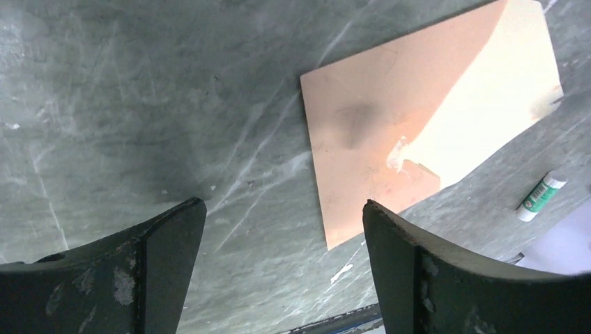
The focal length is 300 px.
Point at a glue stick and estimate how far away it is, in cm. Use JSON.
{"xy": [555, 180], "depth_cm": 35.3}
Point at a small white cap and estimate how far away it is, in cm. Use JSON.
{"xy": [524, 213], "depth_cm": 40.1}
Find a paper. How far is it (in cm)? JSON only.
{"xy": [419, 104], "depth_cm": 17.1}
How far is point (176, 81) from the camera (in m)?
0.110
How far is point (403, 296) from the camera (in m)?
0.094
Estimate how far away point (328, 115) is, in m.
0.149
